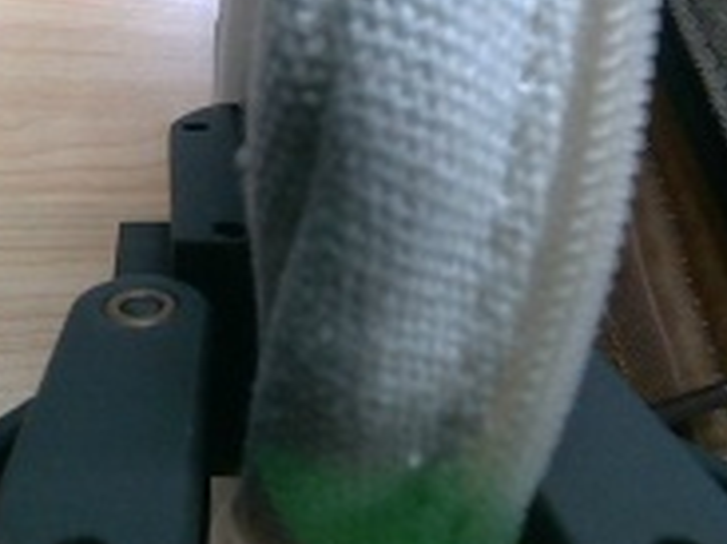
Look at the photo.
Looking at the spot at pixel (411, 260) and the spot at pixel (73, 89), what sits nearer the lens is the spot at pixel (411, 260).
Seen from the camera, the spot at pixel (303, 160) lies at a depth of 66 mm.
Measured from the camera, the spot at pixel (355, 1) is 60 mm away.
